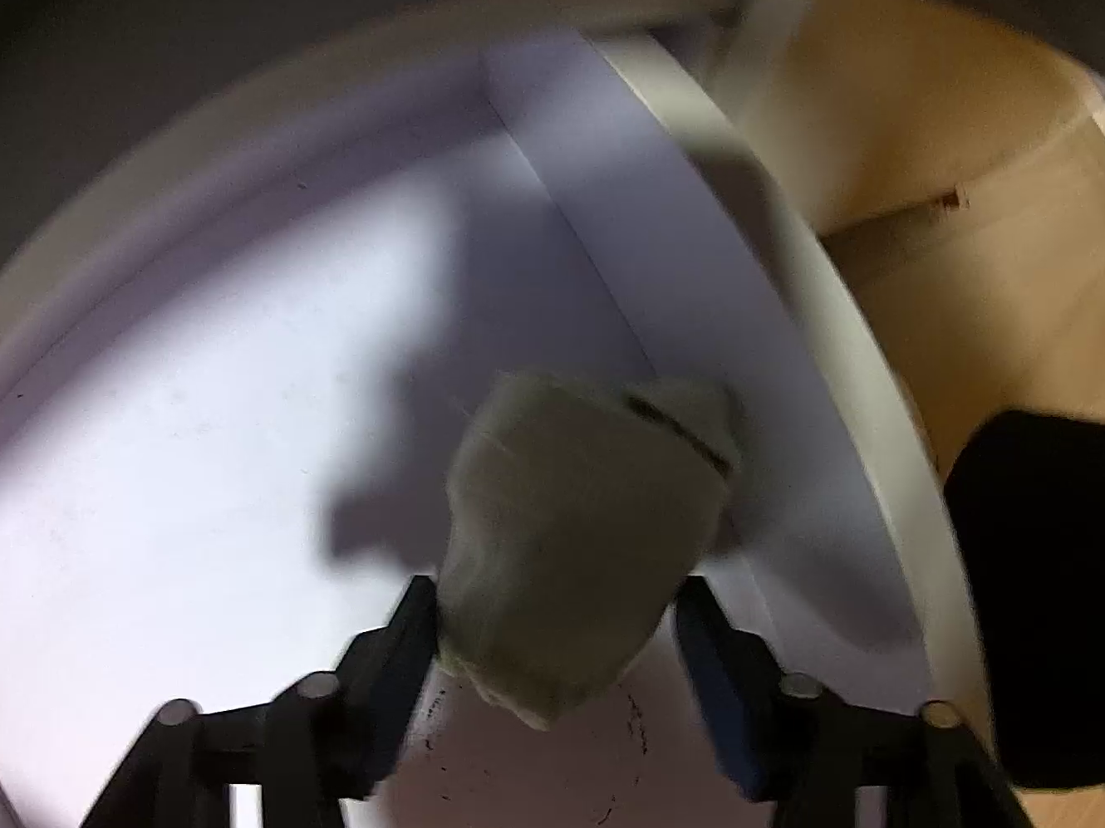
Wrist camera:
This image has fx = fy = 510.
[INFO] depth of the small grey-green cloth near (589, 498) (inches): 4
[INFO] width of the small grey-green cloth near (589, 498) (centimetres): 5
